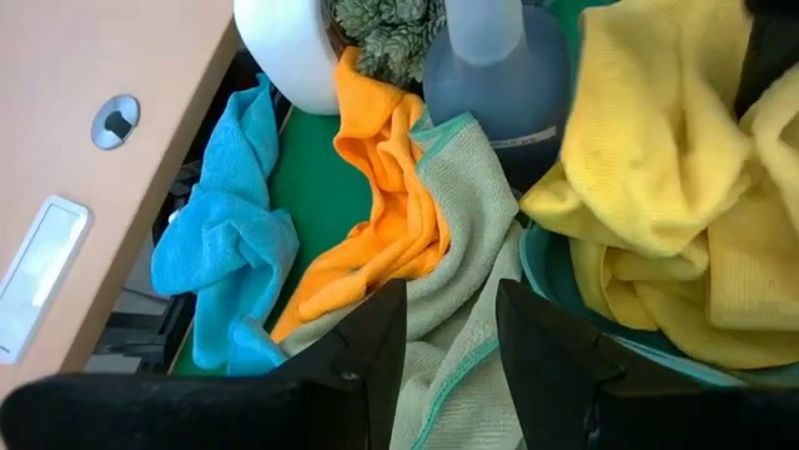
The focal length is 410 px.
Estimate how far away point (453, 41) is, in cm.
20.1
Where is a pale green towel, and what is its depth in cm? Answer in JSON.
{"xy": [468, 250], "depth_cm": 24.5}
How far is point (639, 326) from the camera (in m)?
0.271
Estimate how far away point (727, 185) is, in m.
0.198
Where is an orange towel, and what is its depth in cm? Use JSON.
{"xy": [381, 205], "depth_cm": 35.8}
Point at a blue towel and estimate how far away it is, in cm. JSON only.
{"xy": [225, 250], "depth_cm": 36.1}
